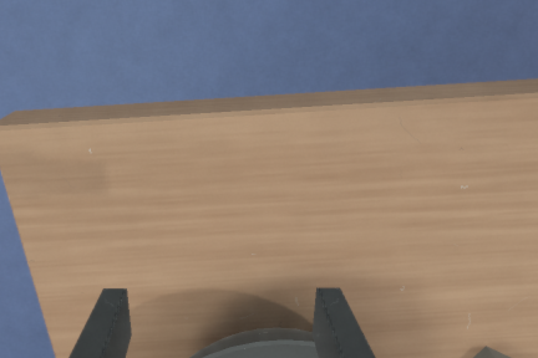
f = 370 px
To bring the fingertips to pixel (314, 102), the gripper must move 0.047 metres to the right, 0.042 metres up and 0.091 metres forward.
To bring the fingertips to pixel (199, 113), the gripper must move 0.010 metres to the left, 0.038 metres up and 0.084 metres forward.
